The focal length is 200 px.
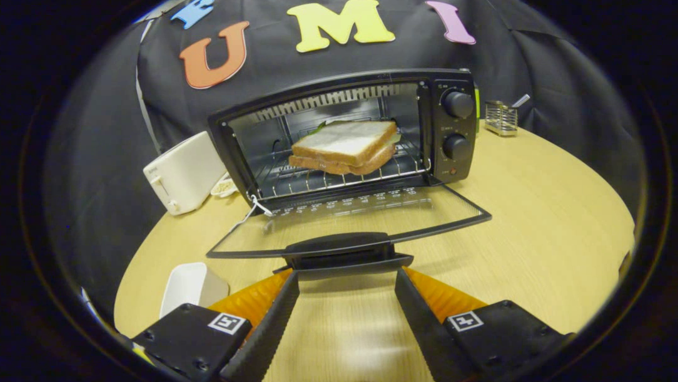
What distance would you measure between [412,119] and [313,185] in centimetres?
18.0

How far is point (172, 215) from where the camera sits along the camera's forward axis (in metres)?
0.414

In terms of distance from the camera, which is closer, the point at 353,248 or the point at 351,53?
the point at 353,248

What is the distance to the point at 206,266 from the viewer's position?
171 mm

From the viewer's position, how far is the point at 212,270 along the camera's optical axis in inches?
8.87

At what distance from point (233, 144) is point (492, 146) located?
502 millimetres

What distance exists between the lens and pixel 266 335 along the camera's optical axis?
0.227 ft

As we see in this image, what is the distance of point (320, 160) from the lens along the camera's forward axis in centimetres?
27.2

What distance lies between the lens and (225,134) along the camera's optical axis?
0.748 feet

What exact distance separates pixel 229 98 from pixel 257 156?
48.4 centimetres

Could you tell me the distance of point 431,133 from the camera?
226 millimetres

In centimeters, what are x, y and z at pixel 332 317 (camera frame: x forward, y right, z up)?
(15.0, -0.7, -12.9)

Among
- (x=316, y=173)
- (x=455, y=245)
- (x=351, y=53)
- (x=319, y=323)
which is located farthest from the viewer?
(x=351, y=53)

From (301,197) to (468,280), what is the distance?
258 millimetres

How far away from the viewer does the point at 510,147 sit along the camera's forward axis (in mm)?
338

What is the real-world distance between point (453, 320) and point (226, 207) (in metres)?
0.443

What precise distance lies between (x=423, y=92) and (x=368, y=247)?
0.197 metres

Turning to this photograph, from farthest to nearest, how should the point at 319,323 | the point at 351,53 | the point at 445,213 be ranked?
the point at 351,53 > the point at 445,213 > the point at 319,323

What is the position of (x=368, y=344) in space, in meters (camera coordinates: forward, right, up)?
(0.118, 0.022, -0.141)

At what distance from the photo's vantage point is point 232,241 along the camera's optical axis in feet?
0.919

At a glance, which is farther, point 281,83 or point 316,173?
point 281,83

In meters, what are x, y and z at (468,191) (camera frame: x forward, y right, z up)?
(0.265, 0.195, 0.001)

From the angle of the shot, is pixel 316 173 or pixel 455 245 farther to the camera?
pixel 316 173
